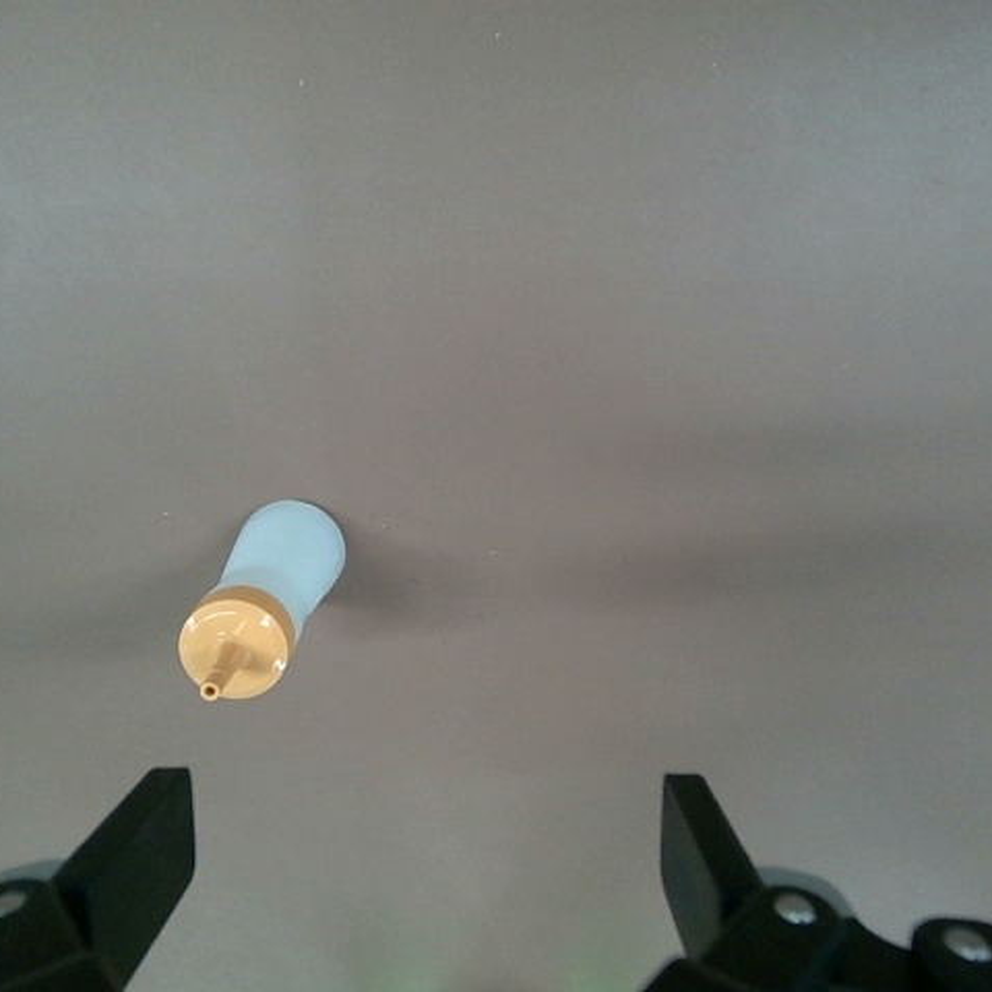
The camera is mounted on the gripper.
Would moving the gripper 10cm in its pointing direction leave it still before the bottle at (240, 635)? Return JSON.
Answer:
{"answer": true}
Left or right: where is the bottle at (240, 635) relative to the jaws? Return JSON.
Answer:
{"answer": "left"}
